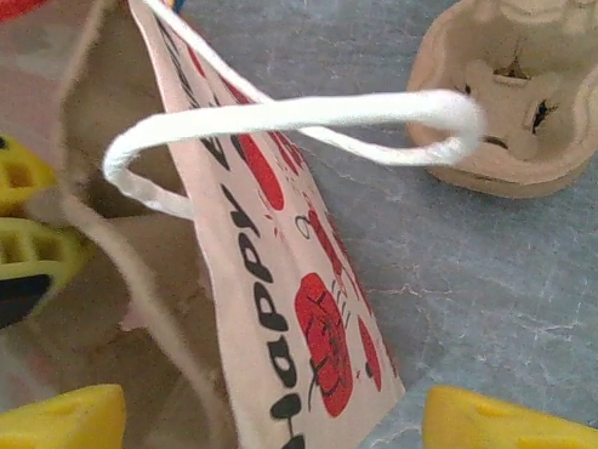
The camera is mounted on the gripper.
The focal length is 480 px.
Which way should the gripper move sideways to bump into the brown pulp cup carrier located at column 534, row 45, right or left, from the camera's view? Answer: right
To grab the brown pulp cup carrier, should the gripper move toward the right or left side of the image? Answer: right
